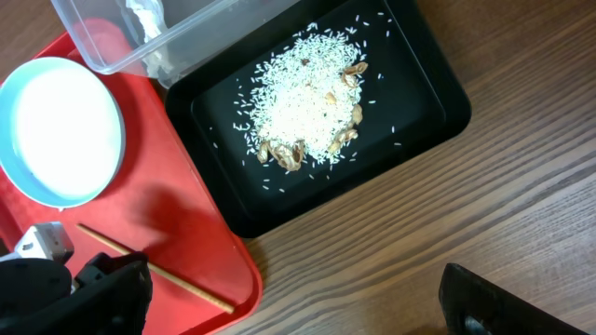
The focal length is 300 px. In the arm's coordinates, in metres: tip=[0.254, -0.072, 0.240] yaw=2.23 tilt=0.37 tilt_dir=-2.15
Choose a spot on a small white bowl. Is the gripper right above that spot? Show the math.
Small white bowl: pixel (60, 115)
Spot straight below the gripper: (324, 180)
Gap right in the picture ≈ -0.338 m
Gap up in the picture ≈ 0.077 m
Picture right, in the arm's axes = (cos(yaw), sin(yaw)) = (cos(2.23), sin(2.23)) = (-0.612, 0.790)
Picture up, in the arm's axes = (-sin(yaw), cos(yaw)) = (-0.790, -0.612)
Move = gap right * picture right + gap up * picture up = -0.338 * (-0.612, 0.790) + 0.077 * (-0.790, -0.612) = (0.146, -0.314) m
Goal = tip + move = (0.254, -0.072) + (0.146, -0.314) = (0.400, -0.386) m
Distance to move = sqrt(0.146^2 + (-0.314)^2) = 0.346 m
Lined up (within 0.02 m)? 0.346 >= 0.02, so no
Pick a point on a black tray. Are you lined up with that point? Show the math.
Black tray: pixel (423, 103)
Spot straight below the gripper: (324, 180)
Gap right in the picture ≈ 0.103 m
Gap up in the picture ≈ 0.085 m
Picture right, in the arm's axes = (cos(yaw), sin(yaw)) = (cos(2.23), sin(2.23)) = (-0.612, 0.790)
Picture up, in the arm's axes = (-sin(yaw), cos(yaw)) = (-0.790, -0.612)
Move = gap right * picture right + gap up * picture up = 0.103 * (-0.612, 0.790) + 0.085 * (-0.790, -0.612) = (-0.130, 0.029) m
Goal = tip + move = (0.254, -0.072) + (-0.130, 0.029) = (0.124, -0.043) m
Distance to move = sqrt((-0.130)^2 + 0.029^2) = 0.133 m
Lined up (within 0.02 m)? 0.133 >= 0.02, so no
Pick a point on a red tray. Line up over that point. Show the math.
Red tray: pixel (154, 212)
Spot straight below the gripper: (324, 180)
Gap right in the picture ≈ -0.215 m
Gap up in the picture ≈ -0.045 m
Picture right, in the arm's axes = (cos(yaw), sin(yaw)) = (cos(2.23), sin(2.23)) = (-0.612, 0.790)
Picture up, in the arm's axes = (-sin(yaw), cos(yaw)) = (-0.790, -0.612)
Move = gap right * picture right + gap up * picture up = -0.215 * (-0.612, 0.790) + (-0.045) * (-0.790, -0.612) = (0.167, -0.142) m
Goal = tip + move = (0.254, -0.072) + (0.167, -0.142) = (0.421, -0.214) m
Distance to move = sqrt(0.167^2 + (-0.142)^2) = 0.219 m
Lined up already (within 0.02 m)? 0.219 >= 0.02, so no
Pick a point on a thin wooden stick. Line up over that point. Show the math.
Thin wooden stick: pixel (226, 307)
Spot straight below the gripper: (324, 180)
Gap right in the picture ≈ -0.120 m
Gap up in the picture ≈ -0.161 m
Picture right, in the arm's axes = (cos(yaw), sin(yaw)) = (cos(2.23), sin(2.23)) = (-0.612, 0.790)
Picture up, in the arm's axes = (-sin(yaw), cos(yaw)) = (-0.790, -0.612)
Move = gap right * picture right + gap up * picture up = -0.120 * (-0.612, 0.790) + (-0.161) * (-0.790, -0.612) = (0.201, 0.004) m
Goal = tip + move = (0.254, -0.072) + (0.201, 0.004) = (0.455, -0.068) m
Distance to move = sqrt(0.201^2 + 0.004^2) = 0.201 m
Lined up already (within 0.02 m)? 0.201 >= 0.02, so no
